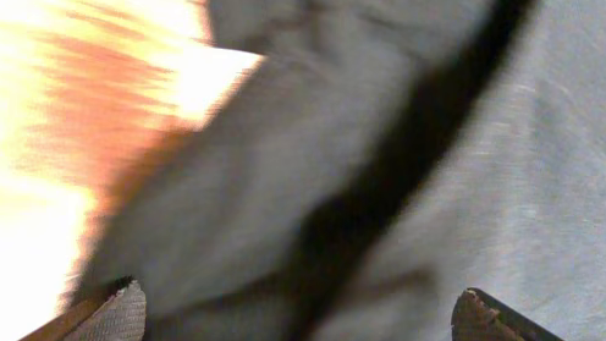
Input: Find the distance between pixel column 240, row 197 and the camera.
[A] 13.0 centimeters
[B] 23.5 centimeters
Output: [A] 13.0 centimeters
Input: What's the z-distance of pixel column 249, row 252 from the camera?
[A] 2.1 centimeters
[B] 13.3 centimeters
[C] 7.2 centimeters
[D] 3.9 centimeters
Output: [B] 13.3 centimeters
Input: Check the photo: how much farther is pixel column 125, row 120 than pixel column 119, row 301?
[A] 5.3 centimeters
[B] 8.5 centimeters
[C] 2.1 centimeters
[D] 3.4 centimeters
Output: [D] 3.4 centimeters
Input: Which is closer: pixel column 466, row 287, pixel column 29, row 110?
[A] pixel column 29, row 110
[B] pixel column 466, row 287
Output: [A] pixel column 29, row 110
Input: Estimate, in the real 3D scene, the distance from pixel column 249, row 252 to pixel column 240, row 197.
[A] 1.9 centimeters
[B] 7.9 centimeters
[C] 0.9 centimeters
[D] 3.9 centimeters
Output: [A] 1.9 centimeters
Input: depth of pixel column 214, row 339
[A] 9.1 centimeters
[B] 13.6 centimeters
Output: [B] 13.6 centimeters
